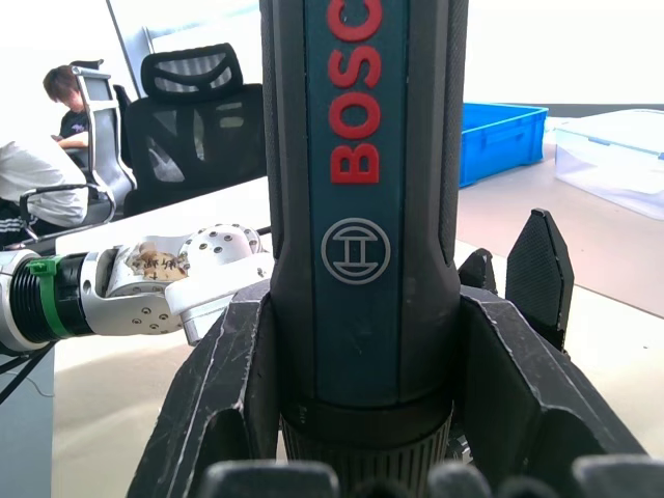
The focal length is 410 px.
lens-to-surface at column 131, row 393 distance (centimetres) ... 29
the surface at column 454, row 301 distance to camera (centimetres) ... 7
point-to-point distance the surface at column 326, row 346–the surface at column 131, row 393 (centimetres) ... 28
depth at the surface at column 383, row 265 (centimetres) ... 7
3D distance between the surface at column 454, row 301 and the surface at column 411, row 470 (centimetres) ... 3
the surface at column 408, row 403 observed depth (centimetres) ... 7
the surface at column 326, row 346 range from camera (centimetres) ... 7
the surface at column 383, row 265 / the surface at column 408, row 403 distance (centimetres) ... 3
